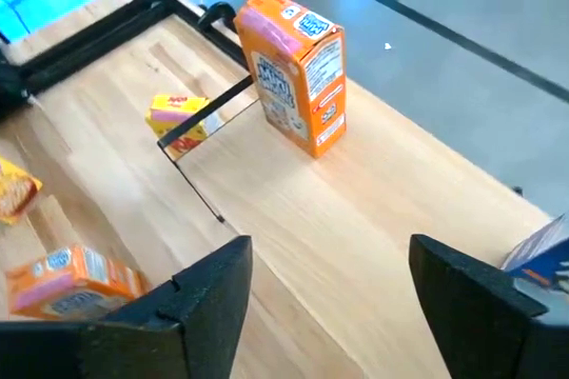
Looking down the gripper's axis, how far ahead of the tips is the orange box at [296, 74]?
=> 5.9 in
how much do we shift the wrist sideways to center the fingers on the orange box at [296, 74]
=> left by 0.6 in
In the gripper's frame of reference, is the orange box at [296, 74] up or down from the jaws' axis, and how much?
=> up by 1.9 in
